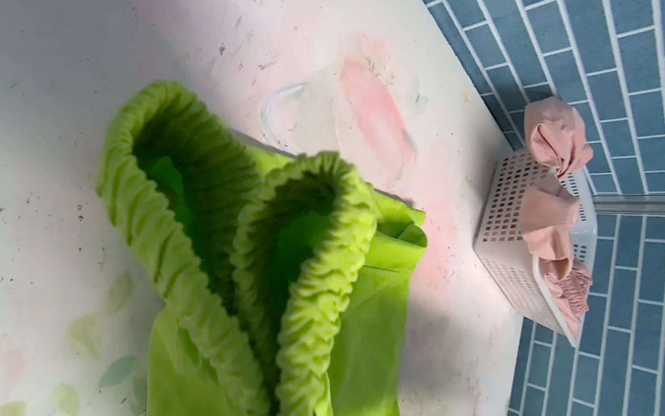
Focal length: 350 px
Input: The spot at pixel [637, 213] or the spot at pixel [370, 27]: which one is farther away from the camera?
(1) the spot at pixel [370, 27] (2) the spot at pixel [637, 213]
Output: (2)
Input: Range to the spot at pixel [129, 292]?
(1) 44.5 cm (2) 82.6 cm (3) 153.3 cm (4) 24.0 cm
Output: (4)
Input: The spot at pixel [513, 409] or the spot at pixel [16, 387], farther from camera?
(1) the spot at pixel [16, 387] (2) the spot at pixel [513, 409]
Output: (2)
